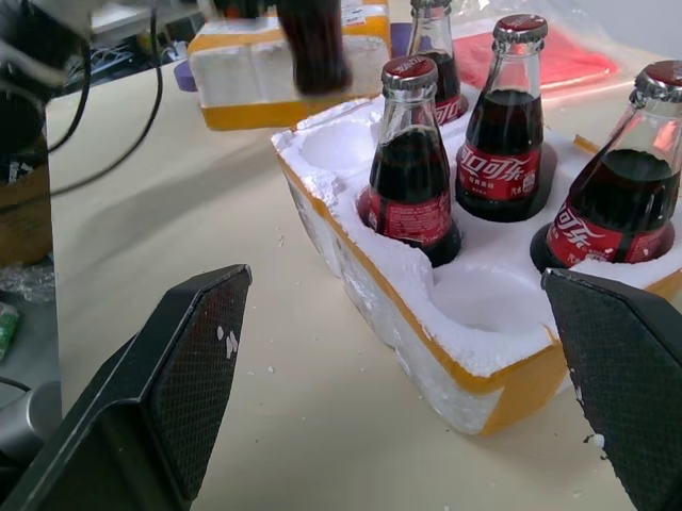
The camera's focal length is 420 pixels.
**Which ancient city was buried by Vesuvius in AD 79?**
Pompeii.

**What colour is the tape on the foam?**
Yellow-orange.

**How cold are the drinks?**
Can't tell from the photo.

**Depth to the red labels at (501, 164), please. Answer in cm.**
24.3

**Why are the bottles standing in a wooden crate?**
They're in a white foam holder, not wood.

